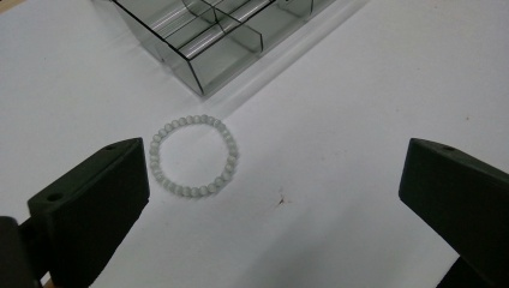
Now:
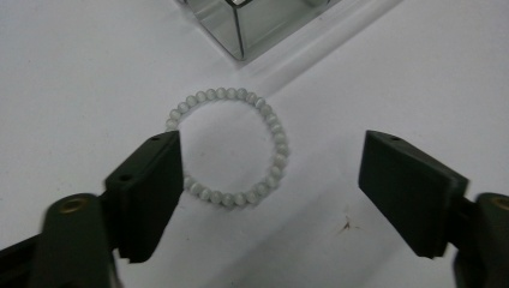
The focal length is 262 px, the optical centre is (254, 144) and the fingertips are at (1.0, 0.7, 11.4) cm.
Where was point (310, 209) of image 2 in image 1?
[255, 192]
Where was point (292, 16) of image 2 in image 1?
[238, 61]
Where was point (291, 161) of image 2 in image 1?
[241, 161]
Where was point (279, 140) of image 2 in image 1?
[230, 147]
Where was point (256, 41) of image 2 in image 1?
[208, 81]
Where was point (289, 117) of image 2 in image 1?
[239, 130]
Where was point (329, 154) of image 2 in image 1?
[268, 152]
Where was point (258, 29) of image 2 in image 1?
[211, 73]
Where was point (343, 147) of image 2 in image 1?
[280, 146]
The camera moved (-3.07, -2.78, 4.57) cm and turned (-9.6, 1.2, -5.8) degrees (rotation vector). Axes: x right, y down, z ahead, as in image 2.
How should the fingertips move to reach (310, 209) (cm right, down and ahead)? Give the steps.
Match in image 1: (255, 192)
Lens distortion: small
With the camera's turn undone = (255, 192) rotated by (9.6, -1.2, 5.8) degrees = (247, 147)
Disparity in x = 247 - 310 = -63 px
Pixels from centre = 247 - 254 = -7 px
Depth = (focal length * move right - pixels from centre * move ahead) / disparity = (262 * (-3.07) - (-7) * 4.57) / (-63) = (-804.34 - (-31.99)) / (-63) = -772.35 / (-63) = 12.3 cm
Right of the camera = (x - centre x) * depth / focal length = (310 - 254) * 12.3 / 262 = 2.6 cm
Down from the camera = (y - centre y) * depth / focal length = (209 - 144) * 12.3 / 262 = 3.1 cm
From the fingertips = (right, down, depth) - fingertips = (2.6, 3.1, 12.3) - (1.0, 0.7, 11.4) = (1.6, 2.4, 0.9) cm
If I closed now, would that point be between the fingertips? no
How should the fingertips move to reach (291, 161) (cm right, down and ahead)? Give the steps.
Match in image 1: (241, 161)
Lens distortion: small
With the camera's turn undone = (241, 161) rotated by (9.6, -1.2, 5.8) degrees = (236, 115)
Disparity in x = 236 - 291 = -55 px
Pixels from centre = 236 - 254 = -18 px
Depth = (focal length * move right - pixels from centre * move ahead) / disparity = (262 * (-3.07) - (-18) * 4.57) / (-55) = (-804.34 - (-82.26)) / (-55) = -722.08 / (-55) = 13.1 cm
Right of the camera = (x - centre x) * depth / focal length = (291 - 254) * 13.1 / 262 = 1.8 cm
Down from the camera = (y - centre y) * depth / focal length = (161 - 144) * 13.1 / 262 = 0.8 cm
From the fingertips = (right, down, depth) - fingertips = (1.8, 0.8, 13.1) - (1.0, 0.7, 11.4) = (0.8, 0.1, 1.7) cm
If I closed now, would that point be between the fingertips? no
